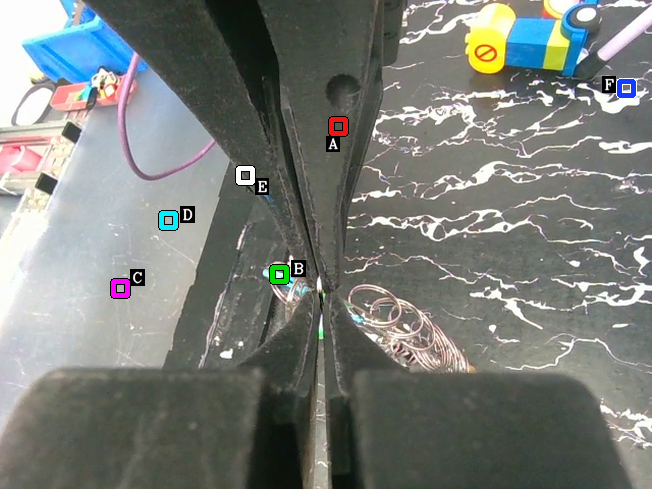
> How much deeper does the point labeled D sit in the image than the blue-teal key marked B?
By about 3.9 inches.
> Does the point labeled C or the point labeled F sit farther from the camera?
The point labeled C is further away.
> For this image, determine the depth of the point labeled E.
About 4.3 inches.
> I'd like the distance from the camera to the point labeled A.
Estimated at 3.8 inches.
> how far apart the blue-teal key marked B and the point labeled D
That's roughly 8.1 inches.
